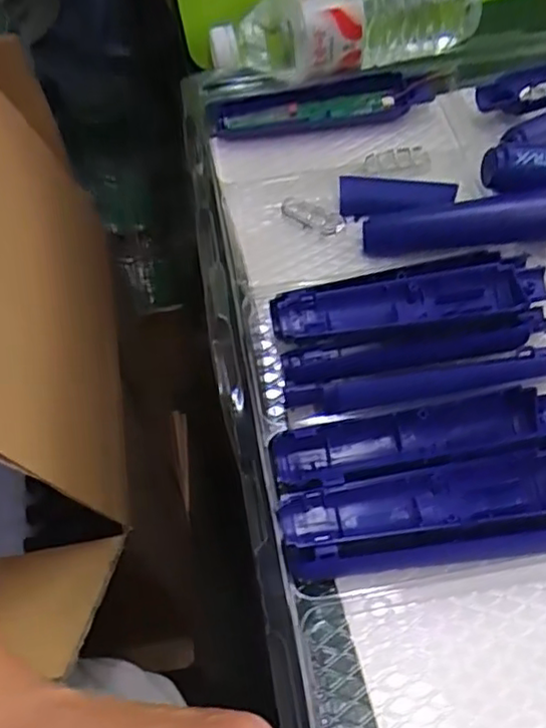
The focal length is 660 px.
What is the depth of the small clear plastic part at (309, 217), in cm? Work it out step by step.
Endpoints: (281, 205), (344, 228)
Real size ≈ 4.9 cm
Size in the image = √((344 - 281)² + (228 - 205)²) = 67 px
Depth = focal length × real size / size in the image = 660 × 4.9 / 67 = 48.3 cm
